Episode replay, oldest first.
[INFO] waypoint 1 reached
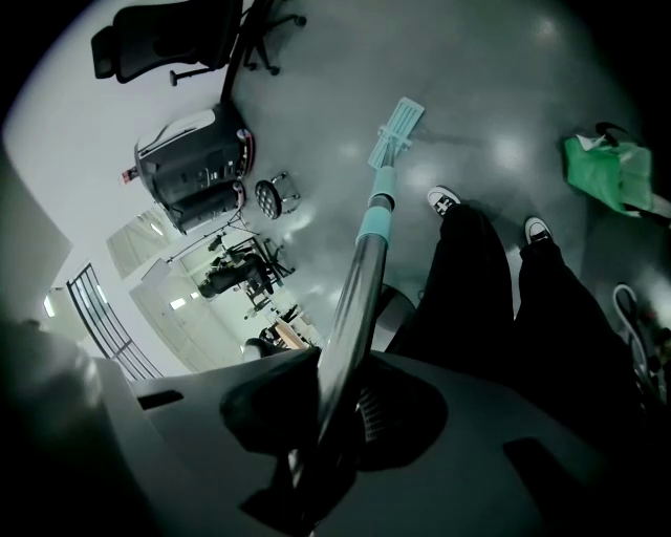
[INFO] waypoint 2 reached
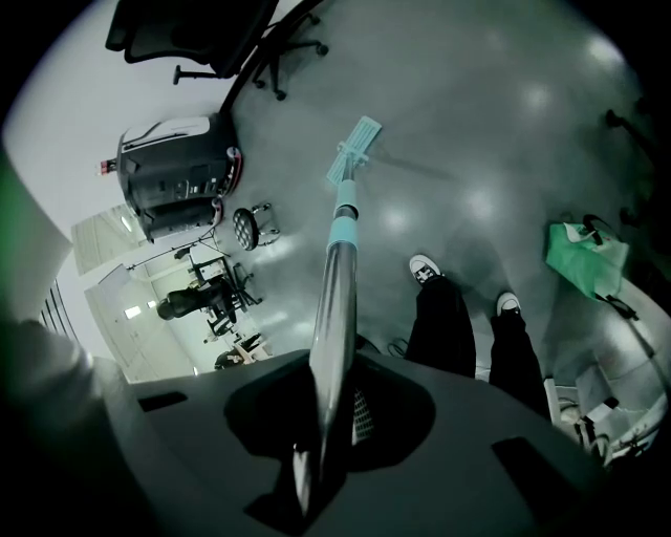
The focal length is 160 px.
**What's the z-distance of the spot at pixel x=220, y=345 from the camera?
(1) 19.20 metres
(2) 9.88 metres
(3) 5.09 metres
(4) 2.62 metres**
(3) 5.09 metres

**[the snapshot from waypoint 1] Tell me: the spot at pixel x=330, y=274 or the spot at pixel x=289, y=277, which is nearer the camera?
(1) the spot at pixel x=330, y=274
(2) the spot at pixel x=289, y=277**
(1) the spot at pixel x=330, y=274

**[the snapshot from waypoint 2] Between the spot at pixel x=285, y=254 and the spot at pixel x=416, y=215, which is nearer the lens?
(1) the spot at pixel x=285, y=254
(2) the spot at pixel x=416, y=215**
(2) the spot at pixel x=416, y=215

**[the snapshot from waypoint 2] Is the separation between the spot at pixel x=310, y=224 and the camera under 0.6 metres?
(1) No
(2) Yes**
(1) No

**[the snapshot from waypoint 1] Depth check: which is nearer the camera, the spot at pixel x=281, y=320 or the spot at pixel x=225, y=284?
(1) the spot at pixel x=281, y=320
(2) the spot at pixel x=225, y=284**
(2) the spot at pixel x=225, y=284

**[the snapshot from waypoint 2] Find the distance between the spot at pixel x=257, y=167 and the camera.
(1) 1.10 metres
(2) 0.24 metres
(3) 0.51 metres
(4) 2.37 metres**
(1) 1.10 metres

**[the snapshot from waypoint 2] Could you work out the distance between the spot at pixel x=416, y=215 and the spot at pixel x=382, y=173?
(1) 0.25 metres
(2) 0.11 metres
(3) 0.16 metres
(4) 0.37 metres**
(1) 0.25 metres

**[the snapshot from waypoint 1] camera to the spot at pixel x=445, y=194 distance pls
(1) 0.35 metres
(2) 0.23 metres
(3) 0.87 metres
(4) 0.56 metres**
(4) 0.56 metres

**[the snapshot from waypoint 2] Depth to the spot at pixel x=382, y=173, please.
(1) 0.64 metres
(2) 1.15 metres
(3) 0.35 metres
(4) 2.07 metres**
(1) 0.64 metres

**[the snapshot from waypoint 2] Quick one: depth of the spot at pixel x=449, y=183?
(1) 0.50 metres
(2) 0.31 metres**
(1) 0.50 metres

